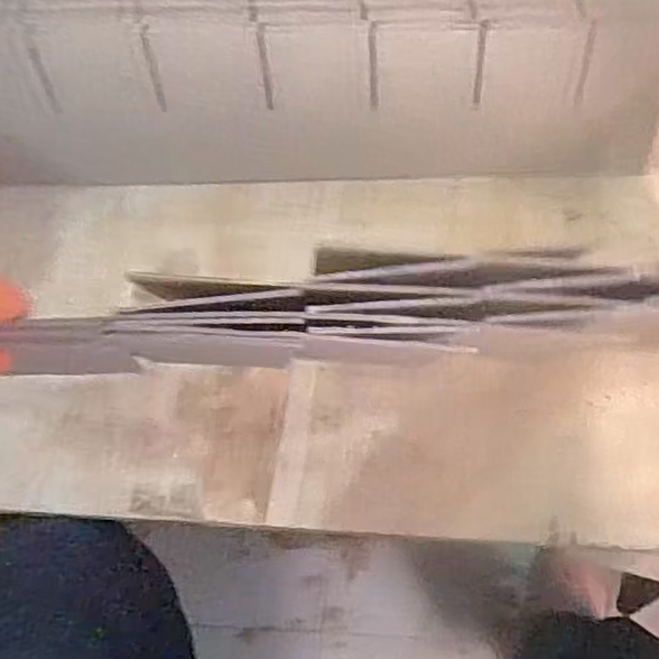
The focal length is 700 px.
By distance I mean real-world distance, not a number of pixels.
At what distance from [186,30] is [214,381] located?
26.0cm

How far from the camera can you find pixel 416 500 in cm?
49.3

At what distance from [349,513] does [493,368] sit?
0.511 feet

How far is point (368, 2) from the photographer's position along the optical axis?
1.738 ft

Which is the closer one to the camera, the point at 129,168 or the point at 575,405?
the point at 575,405

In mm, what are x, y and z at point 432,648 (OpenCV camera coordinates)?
(113, 348, 749)

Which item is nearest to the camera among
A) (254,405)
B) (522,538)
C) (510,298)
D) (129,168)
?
(510,298)

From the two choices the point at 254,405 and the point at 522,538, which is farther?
the point at 254,405

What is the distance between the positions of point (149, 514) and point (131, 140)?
0.292 m

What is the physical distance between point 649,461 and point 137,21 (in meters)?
0.494

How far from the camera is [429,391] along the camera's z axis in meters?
0.529

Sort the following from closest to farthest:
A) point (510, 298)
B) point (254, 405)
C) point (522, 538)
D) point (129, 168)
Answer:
point (510, 298)
point (522, 538)
point (254, 405)
point (129, 168)

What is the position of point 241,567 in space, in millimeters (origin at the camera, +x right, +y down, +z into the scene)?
(-95, 268, 802)

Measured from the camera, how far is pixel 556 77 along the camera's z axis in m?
0.539

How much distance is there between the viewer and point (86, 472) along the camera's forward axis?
0.521 metres

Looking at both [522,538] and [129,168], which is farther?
[129,168]

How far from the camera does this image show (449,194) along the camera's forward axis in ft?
2.027

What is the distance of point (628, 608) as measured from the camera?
666 millimetres

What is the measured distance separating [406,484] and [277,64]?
1.078ft

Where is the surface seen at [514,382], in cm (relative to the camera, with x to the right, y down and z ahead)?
(14.4, 4.1, 52.5)

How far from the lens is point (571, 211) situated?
589 millimetres

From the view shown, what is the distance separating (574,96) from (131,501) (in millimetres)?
455

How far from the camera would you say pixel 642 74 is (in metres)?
0.528
